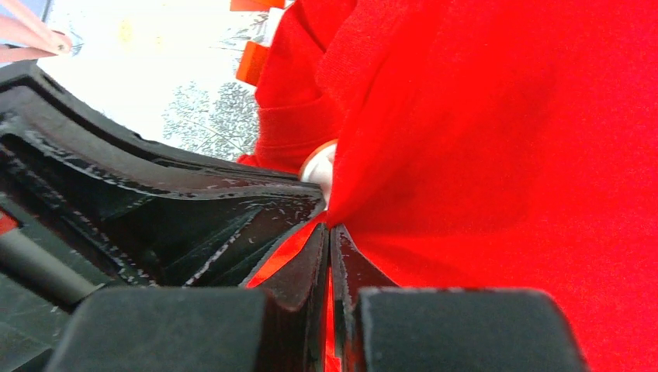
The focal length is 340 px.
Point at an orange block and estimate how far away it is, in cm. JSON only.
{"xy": [254, 56], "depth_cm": 20.5}
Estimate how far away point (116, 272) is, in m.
0.100
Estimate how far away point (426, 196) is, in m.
0.167
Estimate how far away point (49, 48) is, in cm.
29.9
